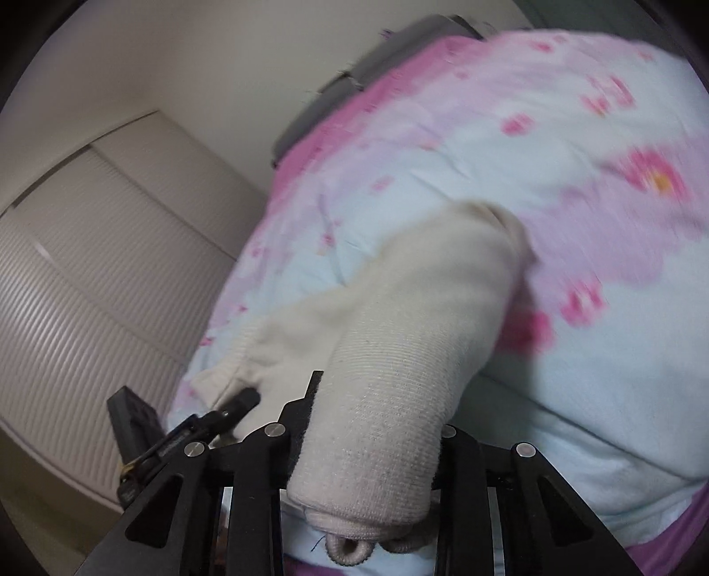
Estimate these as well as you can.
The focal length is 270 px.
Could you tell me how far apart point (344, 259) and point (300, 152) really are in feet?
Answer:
4.7
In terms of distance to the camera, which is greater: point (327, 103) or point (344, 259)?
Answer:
point (327, 103)
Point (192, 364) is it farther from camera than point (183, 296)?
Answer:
nope
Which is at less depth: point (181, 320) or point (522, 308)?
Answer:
point (522, 308)
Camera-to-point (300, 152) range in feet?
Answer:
4.9
